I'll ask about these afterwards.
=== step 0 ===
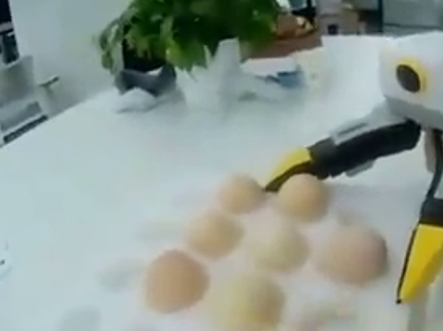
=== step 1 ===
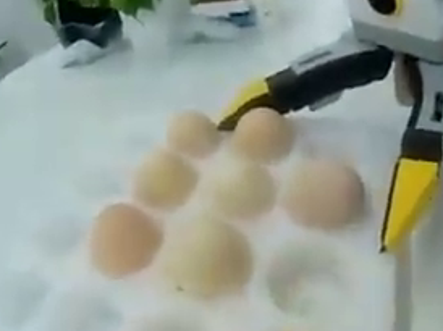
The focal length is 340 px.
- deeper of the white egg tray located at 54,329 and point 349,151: point 349,151
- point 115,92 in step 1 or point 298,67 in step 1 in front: point 298,67 in step 1
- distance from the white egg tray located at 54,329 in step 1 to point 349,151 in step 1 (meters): 0.216
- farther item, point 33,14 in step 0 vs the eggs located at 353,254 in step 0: point 33,14 in step 0
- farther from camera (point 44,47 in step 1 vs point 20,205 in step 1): point 44,47 in step 1
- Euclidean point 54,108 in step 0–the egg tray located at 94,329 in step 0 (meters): 2.995
